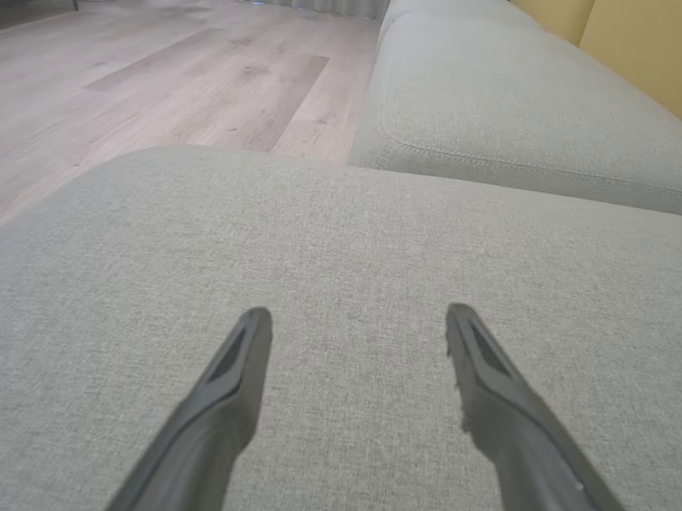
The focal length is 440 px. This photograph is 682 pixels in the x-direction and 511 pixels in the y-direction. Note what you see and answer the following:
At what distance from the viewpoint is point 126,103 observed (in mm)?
1477

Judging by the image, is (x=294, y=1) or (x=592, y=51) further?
(x=294, y=1)

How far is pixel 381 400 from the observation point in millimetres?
191

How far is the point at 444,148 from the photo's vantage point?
0.558 meters

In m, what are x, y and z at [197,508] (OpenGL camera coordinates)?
(-0.021, -0.038, -0.064)

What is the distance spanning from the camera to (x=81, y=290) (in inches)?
9.54

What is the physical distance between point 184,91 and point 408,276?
5.311 ft

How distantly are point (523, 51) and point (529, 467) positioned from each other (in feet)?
3.424

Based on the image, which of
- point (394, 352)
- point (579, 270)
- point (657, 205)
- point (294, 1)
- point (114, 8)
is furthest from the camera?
point (294, 1)

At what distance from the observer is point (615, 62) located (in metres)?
1.123

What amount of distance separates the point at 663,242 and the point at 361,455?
0.981 ft

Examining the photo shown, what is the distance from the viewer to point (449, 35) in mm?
999

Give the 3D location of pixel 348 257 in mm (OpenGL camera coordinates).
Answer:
(5, -2, -274)

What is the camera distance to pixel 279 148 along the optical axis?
1.320 m

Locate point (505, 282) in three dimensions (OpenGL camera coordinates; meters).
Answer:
(0.099, -0.016, -0.263)

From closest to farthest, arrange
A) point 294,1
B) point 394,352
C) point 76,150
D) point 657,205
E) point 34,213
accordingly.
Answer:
1. point 394,352
2. point 34,213
3. point 657,205
4. point 76,150
5. point 294,1

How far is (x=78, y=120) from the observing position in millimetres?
1343

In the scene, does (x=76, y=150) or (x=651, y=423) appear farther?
(x=76, y=150)

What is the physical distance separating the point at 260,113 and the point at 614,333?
145.4 centimetres

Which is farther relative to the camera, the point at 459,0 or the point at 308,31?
the point at 308,31

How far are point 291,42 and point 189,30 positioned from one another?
54.4 centimetres

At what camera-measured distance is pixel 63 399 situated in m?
0.186

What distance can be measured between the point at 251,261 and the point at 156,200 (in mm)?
109
